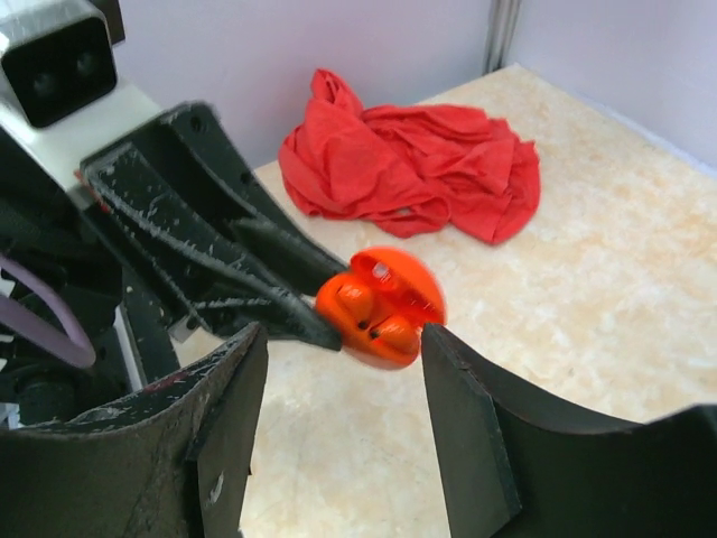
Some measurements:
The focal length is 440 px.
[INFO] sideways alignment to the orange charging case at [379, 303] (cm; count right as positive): +1.2
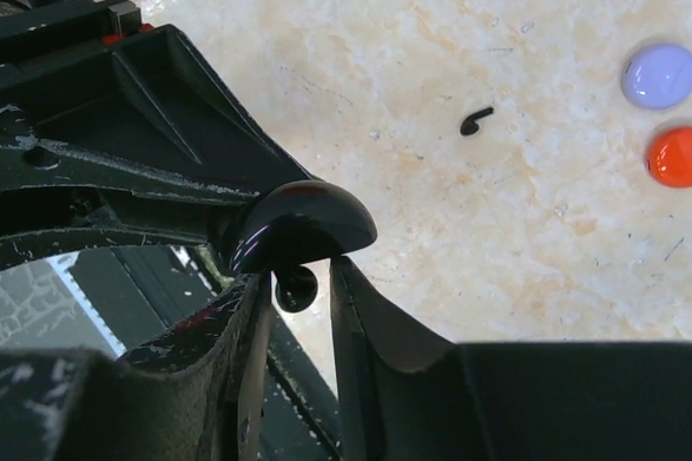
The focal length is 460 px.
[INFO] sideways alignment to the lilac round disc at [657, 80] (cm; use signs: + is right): +26.3
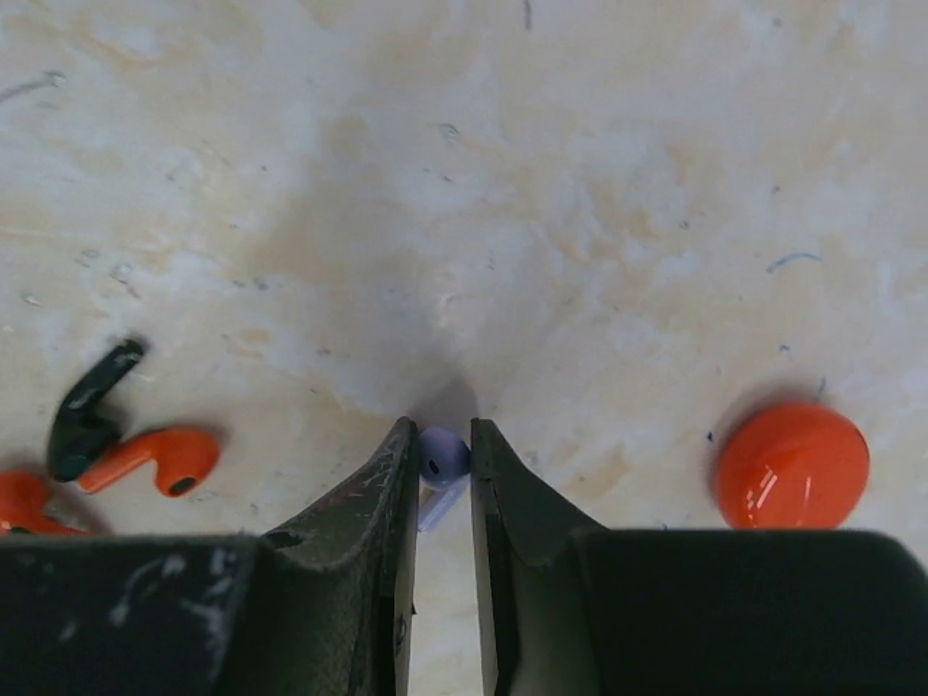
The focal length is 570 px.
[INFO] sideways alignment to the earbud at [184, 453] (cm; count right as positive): -6.0
